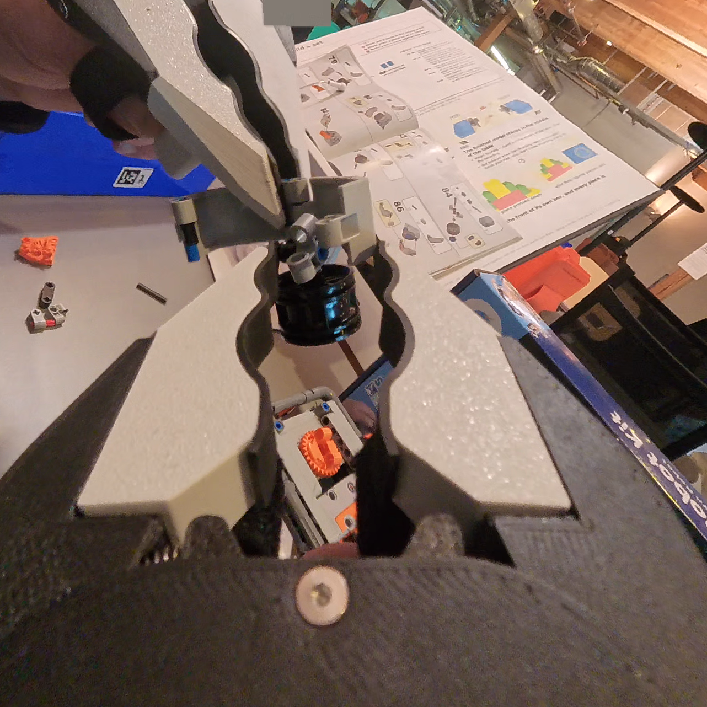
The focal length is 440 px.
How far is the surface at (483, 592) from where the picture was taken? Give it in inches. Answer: 2.2in.
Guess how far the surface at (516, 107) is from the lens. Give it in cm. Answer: 50.4cm.
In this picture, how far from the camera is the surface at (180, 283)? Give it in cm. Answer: 45.7cm.
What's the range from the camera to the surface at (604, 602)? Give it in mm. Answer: 60mm.
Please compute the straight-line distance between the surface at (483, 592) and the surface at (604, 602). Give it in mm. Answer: 16mm.
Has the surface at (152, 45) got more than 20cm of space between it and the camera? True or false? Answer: False.
